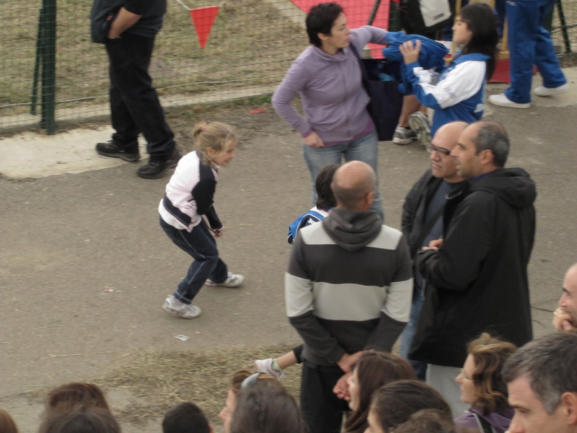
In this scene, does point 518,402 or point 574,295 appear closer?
point 518,402

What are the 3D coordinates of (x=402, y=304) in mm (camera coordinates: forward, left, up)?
(6301, -500, -386)

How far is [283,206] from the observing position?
12.1 metres

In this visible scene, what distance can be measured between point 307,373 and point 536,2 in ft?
28.1

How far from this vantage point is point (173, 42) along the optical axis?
18828mm

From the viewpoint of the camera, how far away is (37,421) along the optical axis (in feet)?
24.9

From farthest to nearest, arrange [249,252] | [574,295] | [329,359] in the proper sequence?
[249,252] > [329,359] > [574,295]

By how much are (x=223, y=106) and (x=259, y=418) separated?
11.0m

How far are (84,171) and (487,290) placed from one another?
6.96 m

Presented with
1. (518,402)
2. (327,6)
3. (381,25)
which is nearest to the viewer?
(518,402)

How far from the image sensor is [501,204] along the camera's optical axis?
6.20 meters

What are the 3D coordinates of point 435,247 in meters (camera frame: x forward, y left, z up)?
(6.64, -0.68, -0.14)

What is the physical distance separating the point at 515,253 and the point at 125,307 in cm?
386

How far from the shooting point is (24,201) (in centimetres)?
1177

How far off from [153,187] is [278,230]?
1.47 m

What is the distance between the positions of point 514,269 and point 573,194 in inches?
250

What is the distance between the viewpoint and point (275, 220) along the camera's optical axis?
1167 cm

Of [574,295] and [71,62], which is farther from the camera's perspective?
[71,62]

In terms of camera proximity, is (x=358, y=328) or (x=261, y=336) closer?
(x=358, y=328)

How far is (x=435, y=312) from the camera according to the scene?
666 cm

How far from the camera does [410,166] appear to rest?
13492mm

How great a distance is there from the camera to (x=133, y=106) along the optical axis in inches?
484

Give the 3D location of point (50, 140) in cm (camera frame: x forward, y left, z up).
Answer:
(1378, 228, 73)
